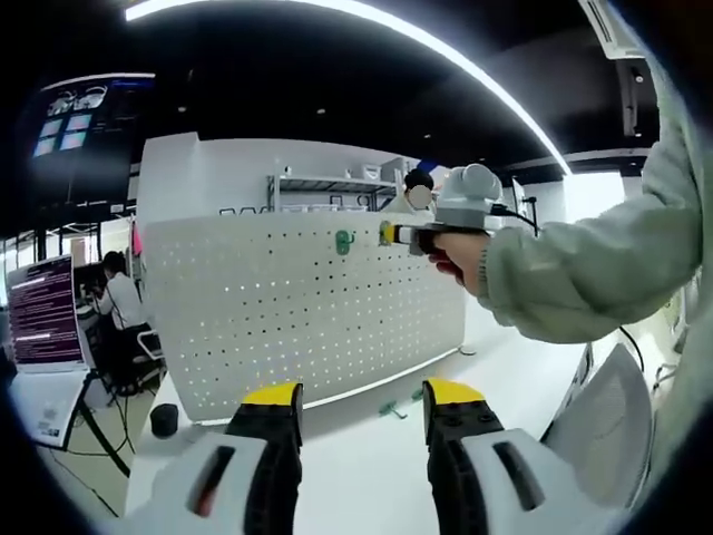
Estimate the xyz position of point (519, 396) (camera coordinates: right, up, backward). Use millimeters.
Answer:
(325, -252, -350)

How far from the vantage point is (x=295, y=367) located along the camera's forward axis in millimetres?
389

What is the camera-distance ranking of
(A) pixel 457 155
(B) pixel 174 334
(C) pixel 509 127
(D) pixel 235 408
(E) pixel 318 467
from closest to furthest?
(E) pixel 318 467 → (B) pixel 174 334 → (D) pixel 235 408 → (C) pixel 509 127 → (A) pixel 457 155

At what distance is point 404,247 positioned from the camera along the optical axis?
1.594 ft

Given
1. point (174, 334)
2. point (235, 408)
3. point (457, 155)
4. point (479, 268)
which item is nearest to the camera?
point (479, 268)

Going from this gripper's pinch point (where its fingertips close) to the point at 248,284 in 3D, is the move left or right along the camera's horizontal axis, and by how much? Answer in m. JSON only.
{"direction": "left", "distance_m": 0.173}

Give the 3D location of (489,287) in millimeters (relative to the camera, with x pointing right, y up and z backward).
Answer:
(122, -14, -200)

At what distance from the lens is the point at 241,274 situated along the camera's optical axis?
33.5 centimetres

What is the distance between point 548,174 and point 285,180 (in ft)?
17.68

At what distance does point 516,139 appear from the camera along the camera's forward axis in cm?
288.7

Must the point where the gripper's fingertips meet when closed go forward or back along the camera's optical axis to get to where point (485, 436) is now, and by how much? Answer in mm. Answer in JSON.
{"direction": "back", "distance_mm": 69}

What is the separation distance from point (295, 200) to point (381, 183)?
42.99 inches

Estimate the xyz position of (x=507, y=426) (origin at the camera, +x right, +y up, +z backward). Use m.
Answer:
(0.253, -0.264, -0.281)

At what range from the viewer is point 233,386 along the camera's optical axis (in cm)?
33.4

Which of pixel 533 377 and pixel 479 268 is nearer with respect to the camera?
pixel 479 268

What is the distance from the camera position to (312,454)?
28.0 cm

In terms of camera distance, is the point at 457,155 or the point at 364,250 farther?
the point at 457,155

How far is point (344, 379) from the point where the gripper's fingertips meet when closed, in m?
0.36

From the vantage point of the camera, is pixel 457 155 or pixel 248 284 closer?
pixel 248 284

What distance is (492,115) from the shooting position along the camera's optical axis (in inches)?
92.08

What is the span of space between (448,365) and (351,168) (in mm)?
3136

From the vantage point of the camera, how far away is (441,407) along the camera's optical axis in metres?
0.08

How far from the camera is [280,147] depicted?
263.3cm

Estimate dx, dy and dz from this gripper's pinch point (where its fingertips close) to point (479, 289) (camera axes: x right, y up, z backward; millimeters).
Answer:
(122, 34, -90)

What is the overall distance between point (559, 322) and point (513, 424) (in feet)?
0.88

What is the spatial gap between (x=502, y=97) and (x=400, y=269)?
253.6cm

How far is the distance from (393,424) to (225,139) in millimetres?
3244
